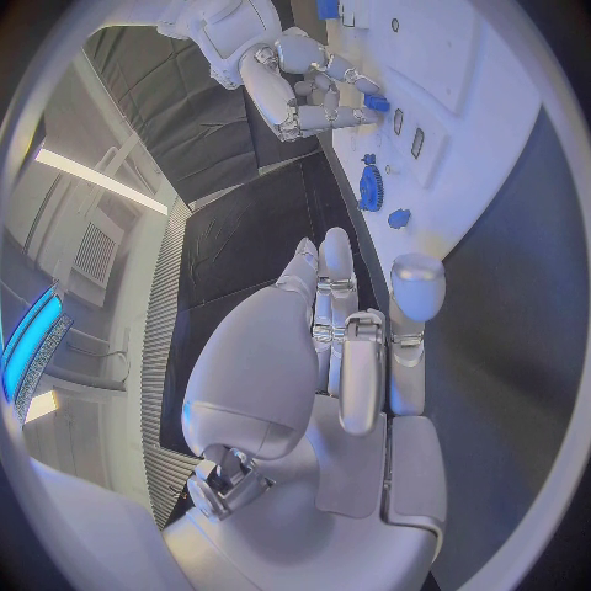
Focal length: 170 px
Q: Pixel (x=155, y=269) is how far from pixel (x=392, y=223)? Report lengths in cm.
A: 206.1
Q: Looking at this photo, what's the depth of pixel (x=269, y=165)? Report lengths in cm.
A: 122.5
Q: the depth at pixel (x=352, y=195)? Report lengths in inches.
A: 13.1
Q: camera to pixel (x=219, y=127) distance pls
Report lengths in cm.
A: 86.2
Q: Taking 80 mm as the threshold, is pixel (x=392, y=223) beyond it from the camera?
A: yes
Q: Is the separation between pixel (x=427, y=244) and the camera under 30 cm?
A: yes
